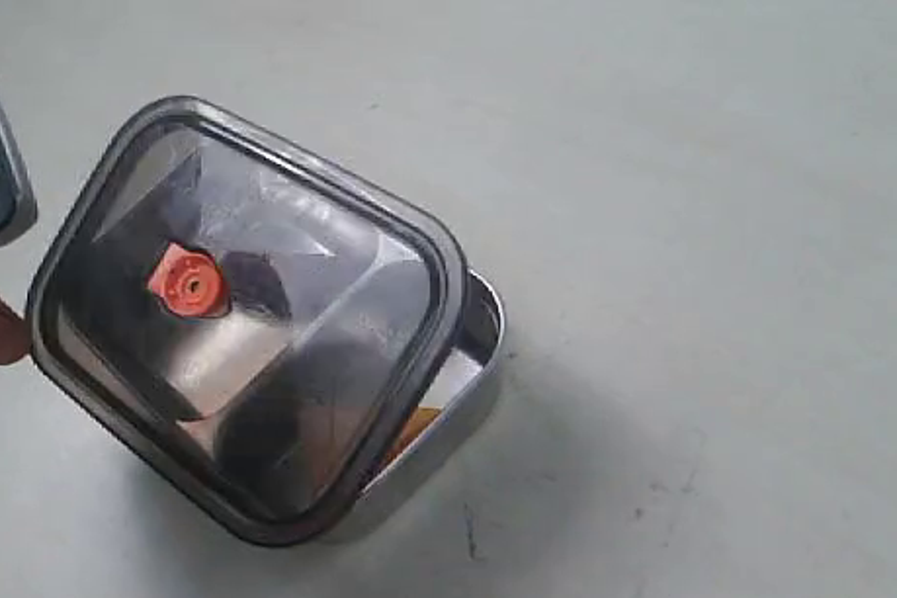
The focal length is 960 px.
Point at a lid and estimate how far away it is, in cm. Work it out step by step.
Pixel: (249, 311)
Opposite edges: (156, 466), (325, 160)
Size in the image = √((325 - 156)² + (466 - 160)²) = 350 px
Actual size ≈ 16.7 cm
Distance = focal length · actual size / size in the image = 960 · 16.7 / 350 = 45.8 cm
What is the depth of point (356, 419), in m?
0.417
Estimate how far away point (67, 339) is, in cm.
49.2
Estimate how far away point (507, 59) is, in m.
0.569
